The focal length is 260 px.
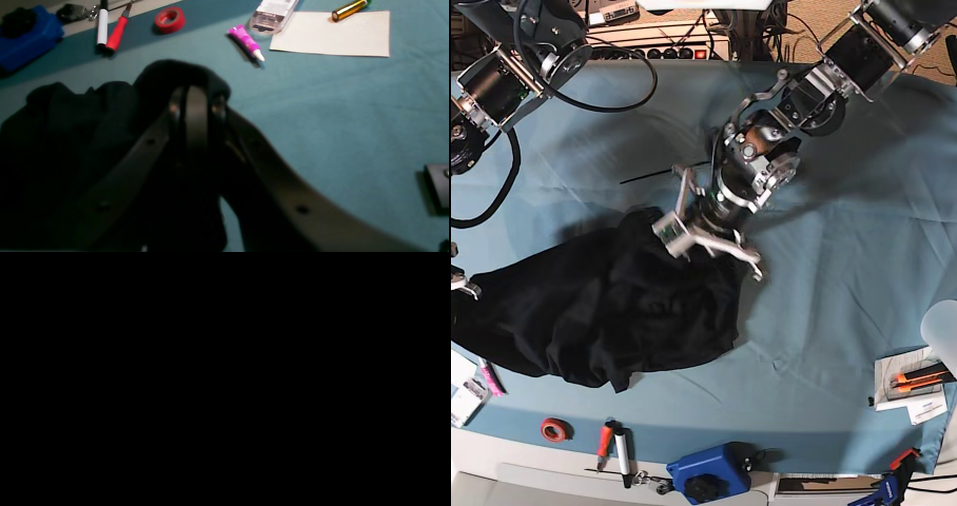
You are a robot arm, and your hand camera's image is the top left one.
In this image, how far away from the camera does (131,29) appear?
0.42m

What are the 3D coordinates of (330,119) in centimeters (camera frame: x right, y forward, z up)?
(11.6, 29.2, 0.8)

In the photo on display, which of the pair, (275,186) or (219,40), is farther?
(219,40)

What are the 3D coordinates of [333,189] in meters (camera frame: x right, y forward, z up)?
(0.102, 0.256, -0.060)

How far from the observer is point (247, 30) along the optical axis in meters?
0.38

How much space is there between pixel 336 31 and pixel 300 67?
79 mm

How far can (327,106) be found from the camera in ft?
0.99

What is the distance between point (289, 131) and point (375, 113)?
0.305 feet

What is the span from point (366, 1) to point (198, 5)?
251mm

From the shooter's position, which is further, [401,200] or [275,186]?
[401,200]

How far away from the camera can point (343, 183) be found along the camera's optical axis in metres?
0.26

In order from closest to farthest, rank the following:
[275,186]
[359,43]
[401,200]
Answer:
[275,186] → [401,200] → [359,43]

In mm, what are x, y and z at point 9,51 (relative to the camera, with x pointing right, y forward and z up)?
(-365, 399, 126)

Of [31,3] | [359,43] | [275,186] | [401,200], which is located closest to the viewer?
[275,186]

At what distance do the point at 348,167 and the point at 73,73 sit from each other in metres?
0.40

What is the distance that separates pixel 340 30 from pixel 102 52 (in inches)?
14.17

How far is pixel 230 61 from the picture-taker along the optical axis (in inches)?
13.94

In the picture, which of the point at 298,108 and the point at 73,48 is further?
the point at 73,48

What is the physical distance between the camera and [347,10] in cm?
36.2

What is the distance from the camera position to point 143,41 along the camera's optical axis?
0.40 m

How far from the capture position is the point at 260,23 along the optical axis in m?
0.37

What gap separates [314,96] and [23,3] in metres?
0.59

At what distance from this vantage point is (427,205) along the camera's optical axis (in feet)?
0.79
